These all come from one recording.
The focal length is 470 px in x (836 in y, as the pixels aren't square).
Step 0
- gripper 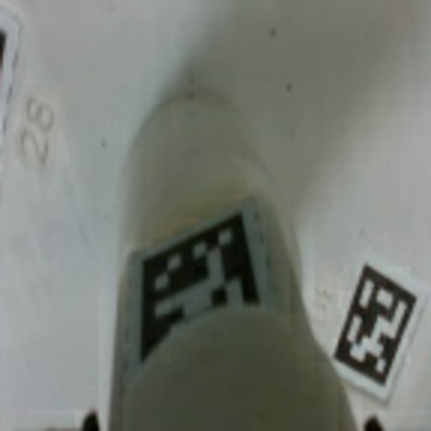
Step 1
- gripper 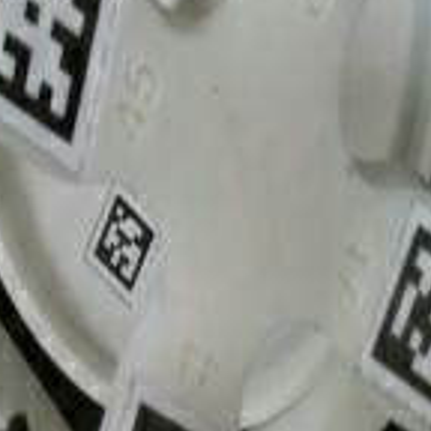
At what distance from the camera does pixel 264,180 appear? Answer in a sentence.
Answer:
The camera depth at pixel 264,180 is 9.7 cm.
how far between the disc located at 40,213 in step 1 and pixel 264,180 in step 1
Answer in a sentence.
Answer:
distance from the disc located at 40,213 in step 1 to pixel 264,180 in step 1 is roughly 13.8 cm
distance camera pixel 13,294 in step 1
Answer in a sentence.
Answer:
Pixel 13,294 in step 1 lies at roughly 19.7 cm from the camera.
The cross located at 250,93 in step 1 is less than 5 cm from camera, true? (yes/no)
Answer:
no
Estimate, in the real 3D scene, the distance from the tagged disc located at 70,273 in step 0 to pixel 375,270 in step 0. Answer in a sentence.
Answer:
The distance separating the tagged disc located at 70,273 in step 0 and pixel 375,270 in step 0 is roughly 9.0 cm.
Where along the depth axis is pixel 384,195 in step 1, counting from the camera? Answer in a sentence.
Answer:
Pixel 384,195 in step 1 appears at a camera distance of 10.0 cm.
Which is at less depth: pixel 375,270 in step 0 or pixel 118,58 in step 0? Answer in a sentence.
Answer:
Comparing how far pixel 375,270 in step 0 and pixel 118,58 in step 0 are from the camera, the nearer is pixel 118,58 in step 0.
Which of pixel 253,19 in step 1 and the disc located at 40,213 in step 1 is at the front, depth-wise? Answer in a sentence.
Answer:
Comparing pixel 253,19 in step 1 with the disc located at 40,213 in step 1, the nearer to the camera is pixel 253,19 in step 1.
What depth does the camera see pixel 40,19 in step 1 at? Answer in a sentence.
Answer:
Pixel 40,19 in step 1 lies at roughly 8.6 cm from the camera.
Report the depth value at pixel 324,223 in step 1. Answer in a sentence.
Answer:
The photo places pixel 324,223 in step 1 at a depth of 10.0 cm.
